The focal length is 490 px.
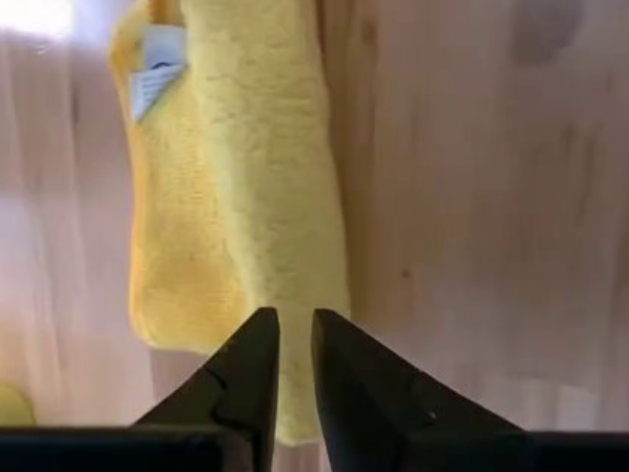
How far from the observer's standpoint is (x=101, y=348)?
0.743ft

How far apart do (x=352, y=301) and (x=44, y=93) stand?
17.2cm

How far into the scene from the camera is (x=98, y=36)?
0.645ft

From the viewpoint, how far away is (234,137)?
5.28 inches

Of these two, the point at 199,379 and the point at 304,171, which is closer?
the point at 199,379

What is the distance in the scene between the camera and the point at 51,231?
22.8cm

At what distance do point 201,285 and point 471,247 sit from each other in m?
0.087

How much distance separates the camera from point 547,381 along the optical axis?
0.149m

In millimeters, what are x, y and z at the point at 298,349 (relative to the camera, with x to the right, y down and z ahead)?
(-5, 32, 135)

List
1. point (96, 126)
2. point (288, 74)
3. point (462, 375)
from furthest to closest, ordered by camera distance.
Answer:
point (96, 126) → point (462, 375) → point (288, 74)

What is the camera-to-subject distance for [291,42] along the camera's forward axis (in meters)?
0.134

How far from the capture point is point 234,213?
0.138 meters

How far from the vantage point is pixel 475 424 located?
0.203 feet

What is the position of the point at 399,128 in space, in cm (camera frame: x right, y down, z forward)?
(2.6, -3.3, 15.5)

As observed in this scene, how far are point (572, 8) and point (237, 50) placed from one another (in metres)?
0.087

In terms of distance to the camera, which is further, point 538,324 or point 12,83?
point 12,83

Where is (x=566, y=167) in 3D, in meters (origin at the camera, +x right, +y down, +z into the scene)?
(0.067, -0.018, 0.139)

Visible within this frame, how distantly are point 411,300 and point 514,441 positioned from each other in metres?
0.121

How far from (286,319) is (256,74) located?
0.069 metres

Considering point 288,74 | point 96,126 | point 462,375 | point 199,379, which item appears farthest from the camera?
point 96,126

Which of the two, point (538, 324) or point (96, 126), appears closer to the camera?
point (538, 324)

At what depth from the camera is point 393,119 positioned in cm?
15.5
